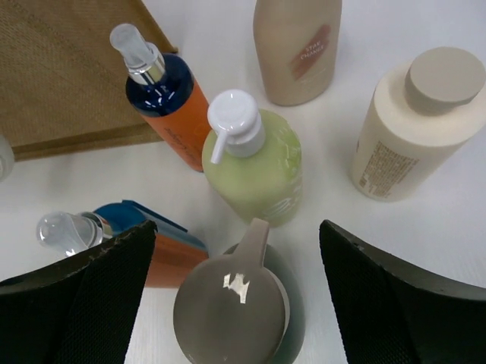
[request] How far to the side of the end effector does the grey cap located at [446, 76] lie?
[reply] It's 12.1 cm right.
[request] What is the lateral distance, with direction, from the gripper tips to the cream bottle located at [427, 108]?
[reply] 11.4 cm right to line up with the cream bottle located at [427, 108].
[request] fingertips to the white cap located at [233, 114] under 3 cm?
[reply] No.
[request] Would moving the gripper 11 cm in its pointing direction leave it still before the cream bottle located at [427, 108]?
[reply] No.
